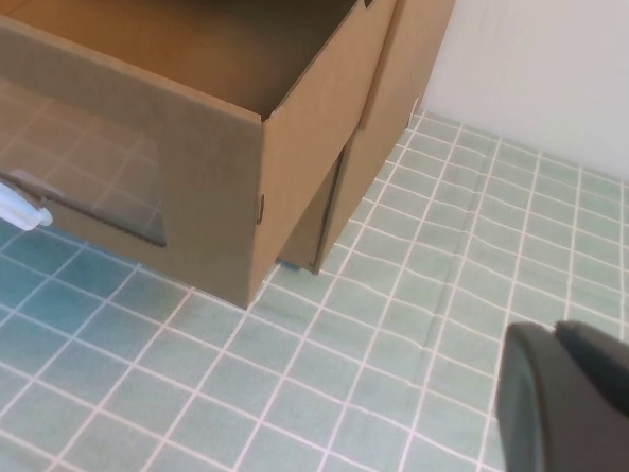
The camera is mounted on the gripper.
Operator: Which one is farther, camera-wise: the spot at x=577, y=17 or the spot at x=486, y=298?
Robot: the spot at x=577, y=17
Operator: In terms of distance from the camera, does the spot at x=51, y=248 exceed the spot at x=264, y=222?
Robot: yes
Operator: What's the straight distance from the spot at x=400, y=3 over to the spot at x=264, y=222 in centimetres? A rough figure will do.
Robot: 17 centimetres
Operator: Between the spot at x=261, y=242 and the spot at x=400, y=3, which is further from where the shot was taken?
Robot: the spot at x=400, y=3
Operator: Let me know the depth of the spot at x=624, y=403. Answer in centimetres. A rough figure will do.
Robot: 8 centimetres
